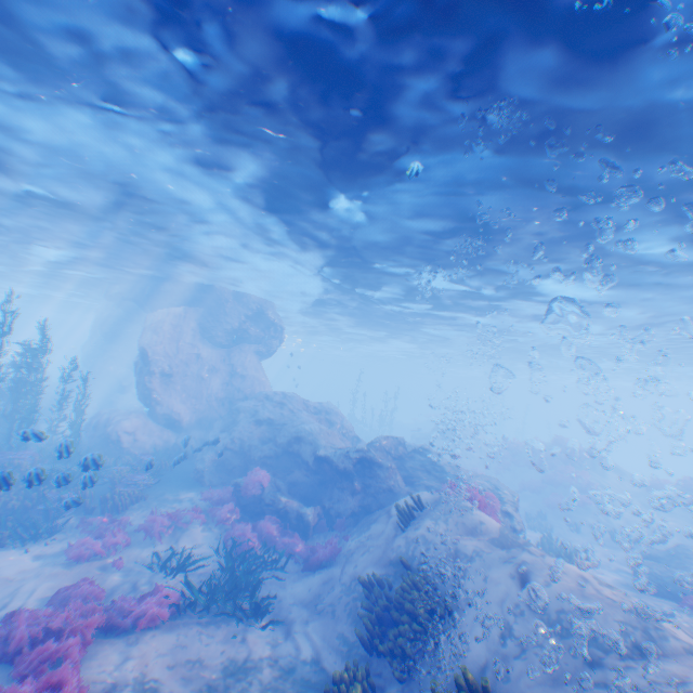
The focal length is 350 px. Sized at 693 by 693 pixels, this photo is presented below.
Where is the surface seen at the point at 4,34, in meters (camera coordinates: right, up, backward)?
(-7.08, 6.48, -7.18)

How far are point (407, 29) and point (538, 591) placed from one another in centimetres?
1093

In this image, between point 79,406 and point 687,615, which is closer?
point 687,615

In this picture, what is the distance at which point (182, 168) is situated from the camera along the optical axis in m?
11.2

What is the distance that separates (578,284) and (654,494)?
1827 cm

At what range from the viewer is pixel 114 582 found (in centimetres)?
1019

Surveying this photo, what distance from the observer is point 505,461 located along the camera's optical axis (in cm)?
2953

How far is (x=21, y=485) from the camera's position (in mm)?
13961

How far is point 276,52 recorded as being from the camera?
684cm

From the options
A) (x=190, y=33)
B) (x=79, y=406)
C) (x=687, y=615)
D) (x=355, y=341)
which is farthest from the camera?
(x=355, y=341)

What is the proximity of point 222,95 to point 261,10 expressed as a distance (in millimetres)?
2438

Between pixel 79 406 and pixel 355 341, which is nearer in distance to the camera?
pixel 79 406

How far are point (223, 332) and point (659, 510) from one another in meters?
31.4

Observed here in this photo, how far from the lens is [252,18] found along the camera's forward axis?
6.25m

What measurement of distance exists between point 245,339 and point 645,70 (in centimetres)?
2464

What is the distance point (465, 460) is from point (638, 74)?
93.7 ft

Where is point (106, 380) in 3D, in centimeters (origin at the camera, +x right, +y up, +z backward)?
(-2444, -348, -3531)

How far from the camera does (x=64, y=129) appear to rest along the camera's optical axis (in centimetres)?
1002

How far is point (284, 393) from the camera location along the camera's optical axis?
23031mm

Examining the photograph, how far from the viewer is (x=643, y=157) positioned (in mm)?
8336

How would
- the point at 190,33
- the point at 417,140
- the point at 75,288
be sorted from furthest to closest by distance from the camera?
the point at 75,288, the point at 417,140, the point at 190,33

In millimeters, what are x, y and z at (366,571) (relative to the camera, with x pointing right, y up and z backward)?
(597, -6692, -10320)

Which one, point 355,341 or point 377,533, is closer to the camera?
point 377,533
